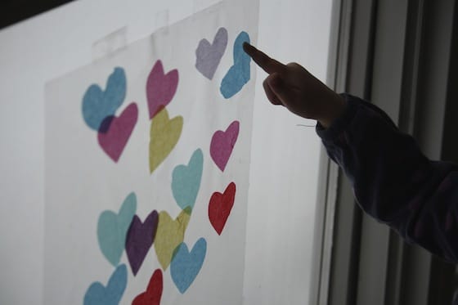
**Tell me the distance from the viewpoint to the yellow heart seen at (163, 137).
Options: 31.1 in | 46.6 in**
31.1 in

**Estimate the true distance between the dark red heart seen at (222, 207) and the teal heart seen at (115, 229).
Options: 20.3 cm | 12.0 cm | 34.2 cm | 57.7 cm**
20.3 cm

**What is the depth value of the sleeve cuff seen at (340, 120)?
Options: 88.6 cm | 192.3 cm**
88.6 cm

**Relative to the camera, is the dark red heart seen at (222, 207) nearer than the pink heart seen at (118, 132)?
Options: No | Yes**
No

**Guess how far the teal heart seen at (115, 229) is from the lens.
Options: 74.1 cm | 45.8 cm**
74.1 cm

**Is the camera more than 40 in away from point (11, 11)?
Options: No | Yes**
No

